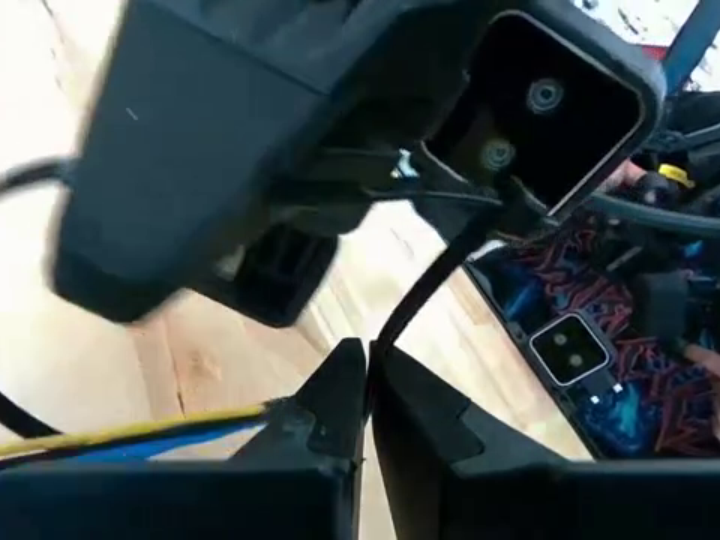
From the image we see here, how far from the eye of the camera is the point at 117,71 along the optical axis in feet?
0.193

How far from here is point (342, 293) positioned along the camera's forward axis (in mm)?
286

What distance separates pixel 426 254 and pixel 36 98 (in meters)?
0.278

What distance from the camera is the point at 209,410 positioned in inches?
7.15

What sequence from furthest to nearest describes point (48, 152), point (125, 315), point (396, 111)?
point (48, 152), point (396, 111), point (125, 315)

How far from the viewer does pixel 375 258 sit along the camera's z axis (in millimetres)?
337

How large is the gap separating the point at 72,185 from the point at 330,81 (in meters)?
0.040

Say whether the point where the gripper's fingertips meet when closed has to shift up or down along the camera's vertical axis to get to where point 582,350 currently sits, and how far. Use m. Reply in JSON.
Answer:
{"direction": "down", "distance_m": 0.039}

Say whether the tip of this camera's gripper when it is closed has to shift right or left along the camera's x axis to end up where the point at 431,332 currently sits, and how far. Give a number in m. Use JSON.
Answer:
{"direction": "right", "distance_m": 0.045}

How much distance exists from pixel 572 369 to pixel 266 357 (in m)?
0.253

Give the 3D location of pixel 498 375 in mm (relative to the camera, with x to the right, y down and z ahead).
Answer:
(97, 74, 348)

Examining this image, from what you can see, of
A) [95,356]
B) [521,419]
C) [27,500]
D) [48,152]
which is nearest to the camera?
[27,500]

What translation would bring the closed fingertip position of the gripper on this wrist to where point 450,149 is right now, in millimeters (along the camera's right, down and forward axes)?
(23, -52, 23)

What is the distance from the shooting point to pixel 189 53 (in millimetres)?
64

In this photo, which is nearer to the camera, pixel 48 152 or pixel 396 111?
pixel 396 111

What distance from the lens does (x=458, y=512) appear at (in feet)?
0.184

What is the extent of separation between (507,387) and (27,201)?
30.6 cm

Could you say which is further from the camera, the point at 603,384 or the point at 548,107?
the point at 603,384

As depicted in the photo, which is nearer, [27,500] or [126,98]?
[27,500]

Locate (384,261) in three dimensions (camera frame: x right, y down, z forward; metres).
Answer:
(0.016, -0.006, 0.342)

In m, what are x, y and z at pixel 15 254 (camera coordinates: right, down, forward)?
(-0.126, -0.006, 0.167)

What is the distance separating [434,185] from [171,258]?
96 mm

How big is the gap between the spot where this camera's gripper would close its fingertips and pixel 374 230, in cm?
25.5

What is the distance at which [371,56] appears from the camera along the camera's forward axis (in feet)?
0.268

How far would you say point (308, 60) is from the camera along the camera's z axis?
0.238ft

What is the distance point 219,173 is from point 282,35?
26 mm

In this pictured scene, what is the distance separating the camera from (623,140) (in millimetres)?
116
